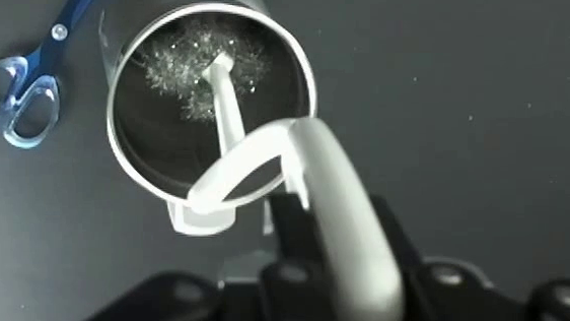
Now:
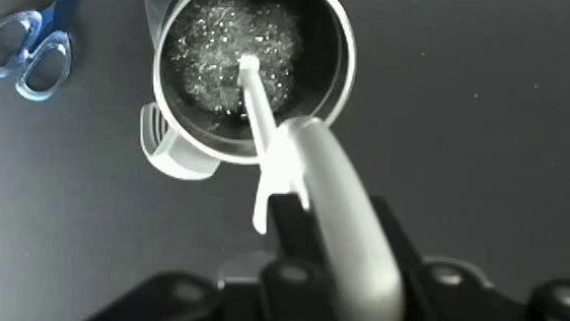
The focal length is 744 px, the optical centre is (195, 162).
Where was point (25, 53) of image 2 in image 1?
[12, 100]
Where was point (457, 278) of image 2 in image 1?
on the gripper
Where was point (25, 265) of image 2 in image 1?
[21, 317]
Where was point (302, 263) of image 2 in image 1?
on the gripper
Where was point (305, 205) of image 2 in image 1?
on the gripper
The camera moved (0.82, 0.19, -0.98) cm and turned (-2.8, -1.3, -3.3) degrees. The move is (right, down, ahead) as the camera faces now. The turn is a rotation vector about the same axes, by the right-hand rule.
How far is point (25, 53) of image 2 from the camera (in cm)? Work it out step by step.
In image 1: (12, 100)
Lens distortion: small
With the camera's turn undone = (12, 100) rotated by (2.8, 1.3, 3.3) degrees = (34, 54)
Shift in x = 34 - 25 = 9 px, too small to triangulate
Depth ~ 53.2 cm
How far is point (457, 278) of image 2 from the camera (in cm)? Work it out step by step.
In image 1: it moves with the camera, so can't triangulate
Depth ~ 12.7 cm
